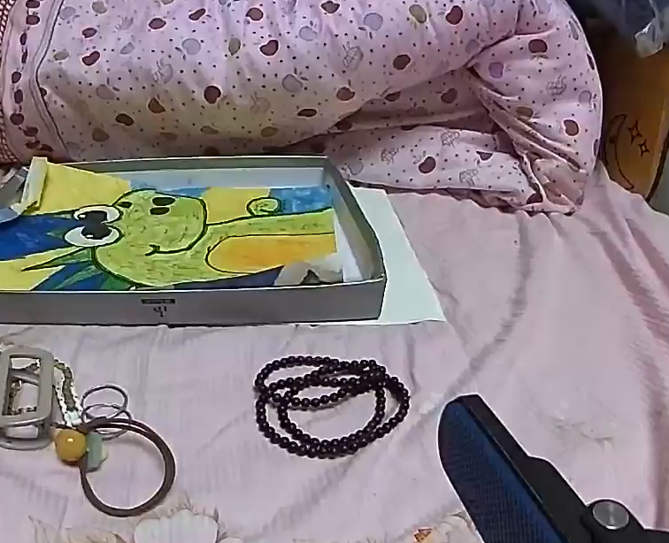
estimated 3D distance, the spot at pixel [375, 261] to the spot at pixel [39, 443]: 0.279 m
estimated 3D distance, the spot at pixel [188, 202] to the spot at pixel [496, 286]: 0.316 m
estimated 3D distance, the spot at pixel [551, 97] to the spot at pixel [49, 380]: 0.544 m
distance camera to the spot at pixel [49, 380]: 0.282 m
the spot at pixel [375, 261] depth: 0.432 m
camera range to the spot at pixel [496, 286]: 0.447 m
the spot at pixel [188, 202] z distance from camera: 0.546 m
